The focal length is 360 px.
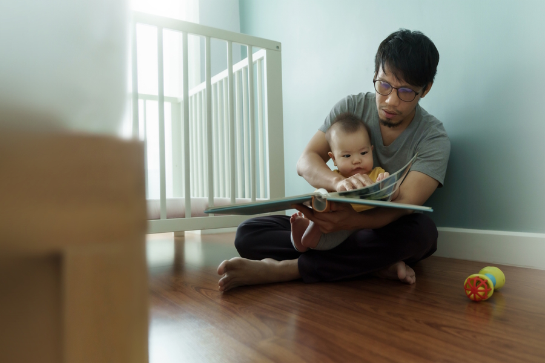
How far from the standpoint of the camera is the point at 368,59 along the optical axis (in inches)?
60.0

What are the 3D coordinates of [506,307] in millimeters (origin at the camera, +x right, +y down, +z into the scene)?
(451, 242, 703)

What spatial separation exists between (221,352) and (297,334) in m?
0.12

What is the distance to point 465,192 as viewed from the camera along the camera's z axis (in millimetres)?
1199

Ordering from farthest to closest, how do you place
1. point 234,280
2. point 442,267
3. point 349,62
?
point 349,62 → point 442,267 → point 234,280

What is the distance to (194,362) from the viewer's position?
1.57ft

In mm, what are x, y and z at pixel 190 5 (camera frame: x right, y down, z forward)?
(-577, -1237, 2564)

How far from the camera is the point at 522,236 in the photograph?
105cm

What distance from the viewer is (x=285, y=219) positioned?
3.86 ft

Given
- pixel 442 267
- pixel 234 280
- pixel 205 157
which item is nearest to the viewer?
pixel 234 280

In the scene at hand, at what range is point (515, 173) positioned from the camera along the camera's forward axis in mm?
1069

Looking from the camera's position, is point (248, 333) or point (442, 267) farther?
point (442, 267)

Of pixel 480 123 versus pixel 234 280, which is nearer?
pixel 234 280

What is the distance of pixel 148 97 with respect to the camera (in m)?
2.49

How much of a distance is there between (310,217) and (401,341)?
317 mm

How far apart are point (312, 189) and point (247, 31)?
1372mm

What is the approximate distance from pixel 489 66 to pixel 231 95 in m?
0.85

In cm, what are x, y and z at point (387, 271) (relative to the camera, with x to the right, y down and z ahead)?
(29, 23, 93)

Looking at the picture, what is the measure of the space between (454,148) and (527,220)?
31cm

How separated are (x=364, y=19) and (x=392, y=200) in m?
0.96

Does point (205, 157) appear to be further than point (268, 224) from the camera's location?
Yes

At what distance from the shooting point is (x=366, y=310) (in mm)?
677

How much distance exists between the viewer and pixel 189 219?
1.21 metres
